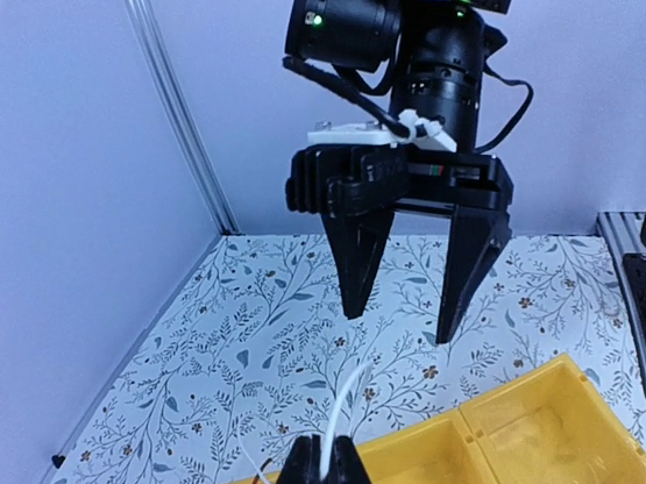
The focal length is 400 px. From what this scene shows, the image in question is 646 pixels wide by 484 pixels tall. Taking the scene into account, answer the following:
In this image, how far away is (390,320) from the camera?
512 millimetres

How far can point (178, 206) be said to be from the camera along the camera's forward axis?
0.72 metres

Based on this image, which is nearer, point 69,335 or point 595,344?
point 595,344

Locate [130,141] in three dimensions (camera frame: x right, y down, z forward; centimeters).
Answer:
(-32.7, -17.3, 61.0)

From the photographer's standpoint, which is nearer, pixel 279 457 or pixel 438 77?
pixel 438 77

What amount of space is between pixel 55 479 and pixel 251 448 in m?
0.31

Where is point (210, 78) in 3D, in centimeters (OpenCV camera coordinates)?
(-20.1, -29.2, 64.9)

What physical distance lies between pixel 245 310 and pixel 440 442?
1.207ft

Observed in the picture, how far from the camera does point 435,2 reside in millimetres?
208

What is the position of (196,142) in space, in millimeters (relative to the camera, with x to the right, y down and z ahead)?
(-247, -195, 732)

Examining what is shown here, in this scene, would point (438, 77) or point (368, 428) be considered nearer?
point (438, 77)

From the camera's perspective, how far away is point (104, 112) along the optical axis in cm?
55.3

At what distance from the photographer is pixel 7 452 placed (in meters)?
0.37

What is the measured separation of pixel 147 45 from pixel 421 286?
0.62m

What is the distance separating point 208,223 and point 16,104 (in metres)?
0.46

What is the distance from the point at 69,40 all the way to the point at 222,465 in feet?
2.08

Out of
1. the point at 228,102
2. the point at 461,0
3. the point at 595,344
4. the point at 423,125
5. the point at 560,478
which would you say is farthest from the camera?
the point at 228,102

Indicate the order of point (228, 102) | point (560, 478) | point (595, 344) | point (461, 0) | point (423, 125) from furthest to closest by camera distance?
point (228, 102) → point (595, 344) → point (560, 478) → point (461, 0) → point (423, 125)

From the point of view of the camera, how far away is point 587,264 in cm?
48.7

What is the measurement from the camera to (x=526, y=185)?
58.4 centimetres

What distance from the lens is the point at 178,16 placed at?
58.7cm

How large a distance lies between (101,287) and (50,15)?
435mm

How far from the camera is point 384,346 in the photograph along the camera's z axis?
480 mm
